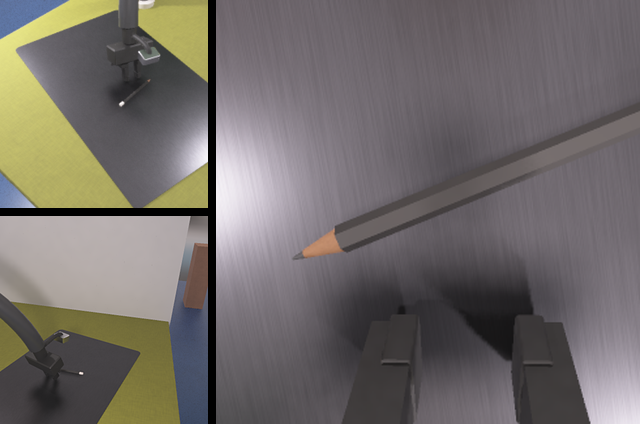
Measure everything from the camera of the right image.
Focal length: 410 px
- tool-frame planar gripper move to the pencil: right by 1.8 centimeters and up by 5.2 centimeters
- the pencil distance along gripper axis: 1.8 centimeters
